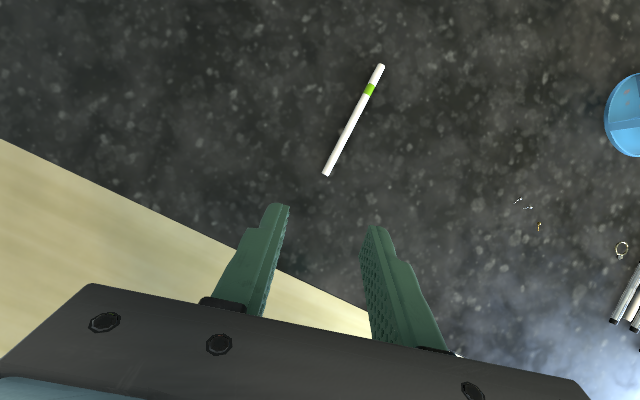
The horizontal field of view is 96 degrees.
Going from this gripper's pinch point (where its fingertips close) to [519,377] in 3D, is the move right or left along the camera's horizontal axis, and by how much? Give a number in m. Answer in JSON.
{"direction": "right", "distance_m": 0.041}

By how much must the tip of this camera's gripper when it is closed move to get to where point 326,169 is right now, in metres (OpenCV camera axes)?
(0.005, -0.051, 0.178)

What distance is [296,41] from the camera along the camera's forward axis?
1.060 feet

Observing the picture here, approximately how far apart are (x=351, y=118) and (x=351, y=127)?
1.0 cm

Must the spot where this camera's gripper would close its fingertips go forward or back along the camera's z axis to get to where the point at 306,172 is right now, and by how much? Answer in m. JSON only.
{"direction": "forward", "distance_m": 0.185}

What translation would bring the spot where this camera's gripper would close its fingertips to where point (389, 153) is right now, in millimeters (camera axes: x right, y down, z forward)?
(79, -71, 192)

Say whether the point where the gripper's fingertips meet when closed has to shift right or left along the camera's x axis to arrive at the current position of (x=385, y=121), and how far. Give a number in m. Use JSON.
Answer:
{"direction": "right", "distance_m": 0.074}

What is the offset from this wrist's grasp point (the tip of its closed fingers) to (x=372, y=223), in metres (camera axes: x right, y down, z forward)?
(0.060, 0.012, 0.198)

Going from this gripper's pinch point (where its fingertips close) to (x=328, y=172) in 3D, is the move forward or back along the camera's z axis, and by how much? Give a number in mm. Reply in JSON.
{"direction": "forward", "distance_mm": 179}

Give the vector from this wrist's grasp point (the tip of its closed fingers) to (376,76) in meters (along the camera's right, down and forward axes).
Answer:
(0.060, -0.154, 0.174)

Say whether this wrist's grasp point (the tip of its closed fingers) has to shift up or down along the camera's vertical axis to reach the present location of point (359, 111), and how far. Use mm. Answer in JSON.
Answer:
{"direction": "up", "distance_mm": 116}

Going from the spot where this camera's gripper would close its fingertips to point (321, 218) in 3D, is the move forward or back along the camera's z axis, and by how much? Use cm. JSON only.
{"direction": "forward", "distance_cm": 19.1}

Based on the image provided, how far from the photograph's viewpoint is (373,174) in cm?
34.4

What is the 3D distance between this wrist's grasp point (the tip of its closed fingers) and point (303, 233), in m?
0.193

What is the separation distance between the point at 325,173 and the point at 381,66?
0.134m

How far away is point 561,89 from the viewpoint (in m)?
0.358

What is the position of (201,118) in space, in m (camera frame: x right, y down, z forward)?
(-0.130, -0.089, 0.320)

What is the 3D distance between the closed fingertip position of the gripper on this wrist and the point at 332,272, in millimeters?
211

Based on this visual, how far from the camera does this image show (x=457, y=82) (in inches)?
13.57
